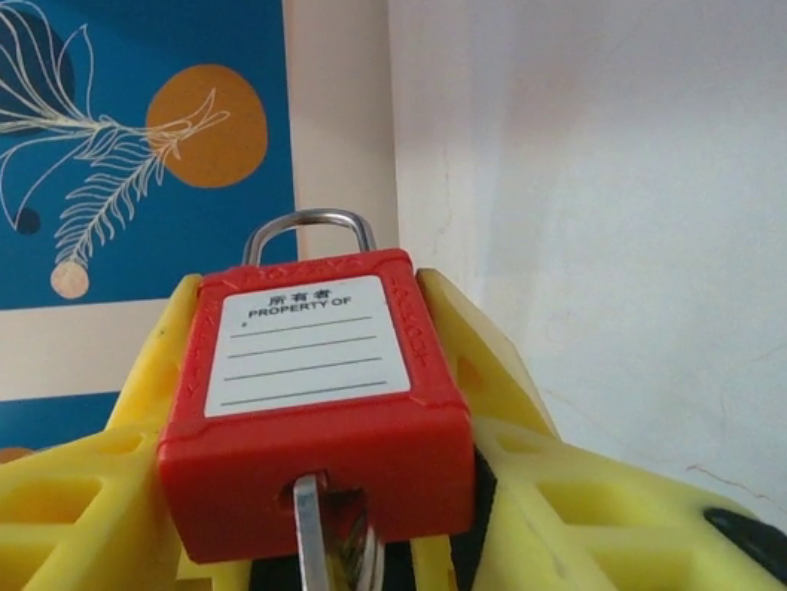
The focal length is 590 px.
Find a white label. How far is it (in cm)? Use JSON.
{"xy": [311, 344], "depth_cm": 8.3}
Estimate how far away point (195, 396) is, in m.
0.078
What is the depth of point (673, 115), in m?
0.243
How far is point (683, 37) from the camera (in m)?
0.234
